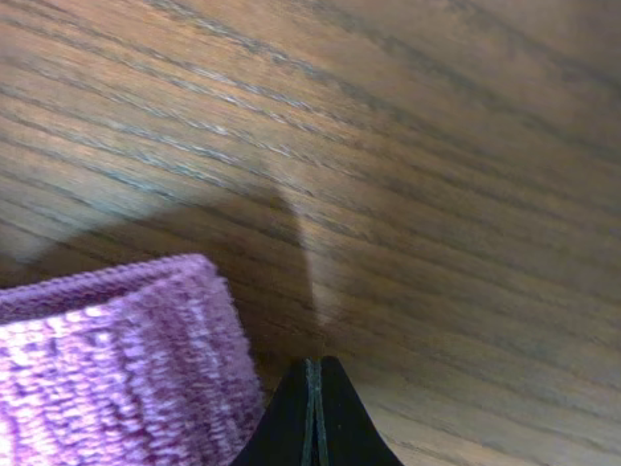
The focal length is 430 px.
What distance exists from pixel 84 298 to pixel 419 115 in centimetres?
8.0

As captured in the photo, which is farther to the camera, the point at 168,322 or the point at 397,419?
the point at 397,419

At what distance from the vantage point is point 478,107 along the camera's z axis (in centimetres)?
9.0

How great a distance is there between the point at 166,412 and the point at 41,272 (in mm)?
54

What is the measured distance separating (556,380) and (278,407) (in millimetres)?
69

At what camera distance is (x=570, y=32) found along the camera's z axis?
0.087 metres

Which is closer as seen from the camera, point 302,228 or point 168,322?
point 168,322

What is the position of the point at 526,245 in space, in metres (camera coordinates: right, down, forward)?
(0.047, 0.003, 0.094)

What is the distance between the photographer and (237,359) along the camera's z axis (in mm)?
87

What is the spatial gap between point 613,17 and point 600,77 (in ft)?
0.038

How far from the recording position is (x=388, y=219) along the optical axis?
0.313 ft

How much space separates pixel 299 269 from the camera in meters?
0.099

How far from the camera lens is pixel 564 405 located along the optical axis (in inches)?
3.93

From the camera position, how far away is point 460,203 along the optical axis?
94mm

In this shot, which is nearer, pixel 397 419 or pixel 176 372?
pixel 176 372

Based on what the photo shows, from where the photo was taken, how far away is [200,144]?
0.095 m

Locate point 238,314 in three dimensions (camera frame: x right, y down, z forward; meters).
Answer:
(-0.017, 0.019, 0.102)

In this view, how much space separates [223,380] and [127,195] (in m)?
0.047

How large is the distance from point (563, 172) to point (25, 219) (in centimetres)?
12.2

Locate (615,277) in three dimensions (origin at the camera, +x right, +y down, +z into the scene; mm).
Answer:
(67, 10, 94)

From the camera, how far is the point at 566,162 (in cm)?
9.1
